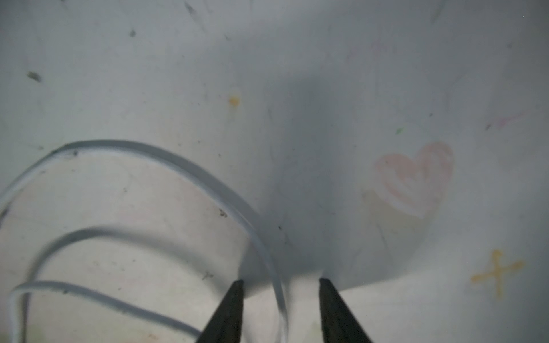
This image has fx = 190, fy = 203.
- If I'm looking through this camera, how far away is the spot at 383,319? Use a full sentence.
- The depth of the spot at 383,319 is 0.101 meters.
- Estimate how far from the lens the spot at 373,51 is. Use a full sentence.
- Along the camera's viewing axis, the spot at 373,51 is 0.079 meters out.
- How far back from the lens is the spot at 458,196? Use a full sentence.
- The range from the camera to the spot at 458,196 is 0.090 meters.
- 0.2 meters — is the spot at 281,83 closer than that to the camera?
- Yes
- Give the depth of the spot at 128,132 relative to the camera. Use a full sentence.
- From the lens, the spot at 128,132 is about 0.084 meters away.
